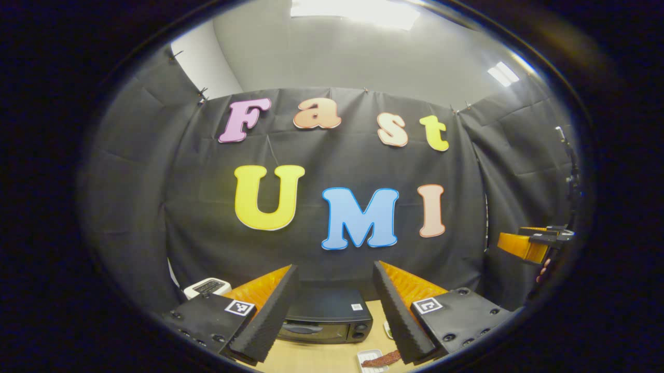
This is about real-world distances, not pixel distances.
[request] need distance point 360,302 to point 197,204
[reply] About 91.7 cm
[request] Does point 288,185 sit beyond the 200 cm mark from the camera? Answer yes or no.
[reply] No
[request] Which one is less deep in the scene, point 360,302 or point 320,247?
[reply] Point 360,302
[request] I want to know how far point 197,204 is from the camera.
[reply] About 66.4 cm
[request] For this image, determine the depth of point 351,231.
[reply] About 72.0 cm
